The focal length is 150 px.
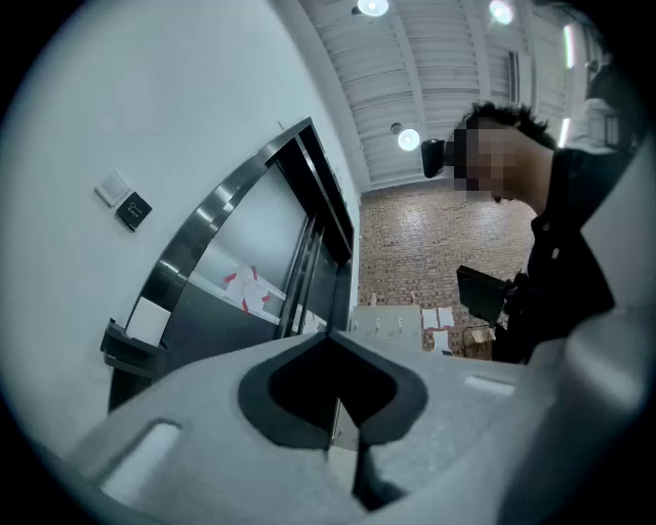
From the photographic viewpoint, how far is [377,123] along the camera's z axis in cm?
332.9

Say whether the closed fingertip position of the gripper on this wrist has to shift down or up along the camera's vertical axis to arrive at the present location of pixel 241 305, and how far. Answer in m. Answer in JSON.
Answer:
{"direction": "down", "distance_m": 0.213}

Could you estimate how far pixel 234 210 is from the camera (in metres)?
0.849

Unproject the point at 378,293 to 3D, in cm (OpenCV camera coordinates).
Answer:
(84.5, 56.9, 254.3)

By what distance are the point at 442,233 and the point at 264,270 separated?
3.373 metres

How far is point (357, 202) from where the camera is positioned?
4.130m

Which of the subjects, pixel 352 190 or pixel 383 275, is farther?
pixel 352 190

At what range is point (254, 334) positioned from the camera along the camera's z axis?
0.882 metres

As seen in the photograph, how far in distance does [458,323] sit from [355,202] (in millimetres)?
3473

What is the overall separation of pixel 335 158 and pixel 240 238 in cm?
294.4

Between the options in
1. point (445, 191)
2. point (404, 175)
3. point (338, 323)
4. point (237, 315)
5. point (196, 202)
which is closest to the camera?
point (196, 202)

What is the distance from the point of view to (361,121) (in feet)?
10.945

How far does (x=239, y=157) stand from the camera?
2.245ft

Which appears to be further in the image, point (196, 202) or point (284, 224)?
point (284, 224)

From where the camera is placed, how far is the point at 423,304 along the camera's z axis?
214.2 centimetres

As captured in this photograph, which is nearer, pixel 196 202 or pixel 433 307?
pixel 196 202

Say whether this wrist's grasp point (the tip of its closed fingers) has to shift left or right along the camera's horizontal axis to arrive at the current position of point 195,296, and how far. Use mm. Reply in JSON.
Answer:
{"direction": "left", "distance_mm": 642}

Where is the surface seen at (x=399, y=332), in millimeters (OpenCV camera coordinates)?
(864, 894, 1716)

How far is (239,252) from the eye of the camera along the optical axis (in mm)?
870

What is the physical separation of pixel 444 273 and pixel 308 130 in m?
2.969

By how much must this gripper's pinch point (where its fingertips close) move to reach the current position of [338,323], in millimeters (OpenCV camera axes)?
(117, 776, 1836)

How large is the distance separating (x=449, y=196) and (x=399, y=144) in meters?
1.950

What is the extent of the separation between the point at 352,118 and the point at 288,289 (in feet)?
14.620

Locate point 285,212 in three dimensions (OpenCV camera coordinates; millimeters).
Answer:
(-405, -443, 1366)

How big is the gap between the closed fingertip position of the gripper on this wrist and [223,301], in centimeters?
86.6

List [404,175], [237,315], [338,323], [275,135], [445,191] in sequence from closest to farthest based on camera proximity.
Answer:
[237,315]
[275,135]
[338,323]
[445,191]
[404,175]

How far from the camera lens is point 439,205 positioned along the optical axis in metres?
3.278
